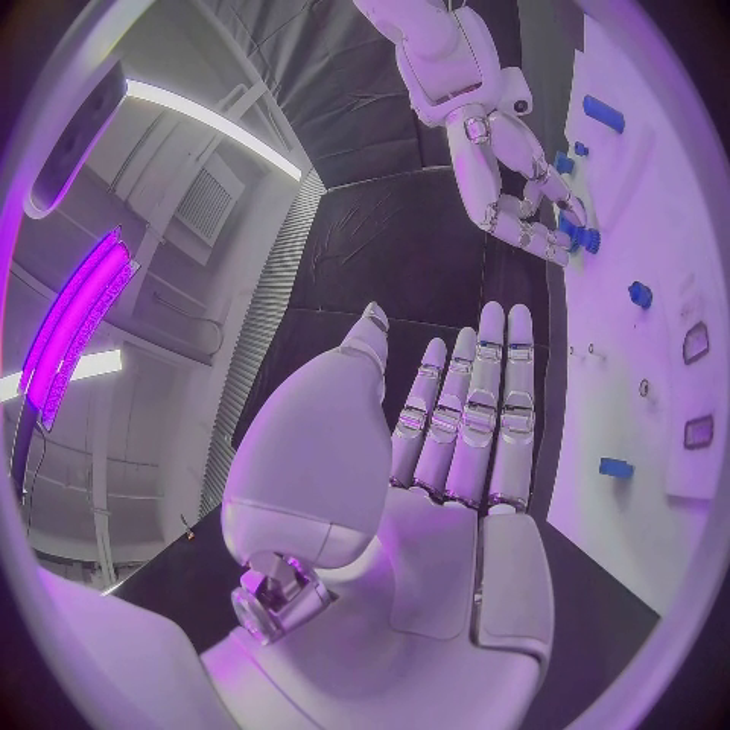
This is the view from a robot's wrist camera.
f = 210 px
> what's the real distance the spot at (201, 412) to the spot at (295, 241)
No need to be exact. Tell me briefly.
It's about 152 cm.
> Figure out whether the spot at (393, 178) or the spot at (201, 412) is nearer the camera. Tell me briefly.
Going with the spot at (393, 178).
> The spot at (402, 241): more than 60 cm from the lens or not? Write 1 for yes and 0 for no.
1
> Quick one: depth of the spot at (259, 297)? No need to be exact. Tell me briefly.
I'd say 144 cm.
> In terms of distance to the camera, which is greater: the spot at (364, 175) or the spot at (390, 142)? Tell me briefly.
The spot at (364, 175) sits farther back.
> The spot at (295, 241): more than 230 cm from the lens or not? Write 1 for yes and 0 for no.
0
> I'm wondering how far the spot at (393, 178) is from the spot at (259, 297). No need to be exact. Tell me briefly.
Estimated: 118 cm.
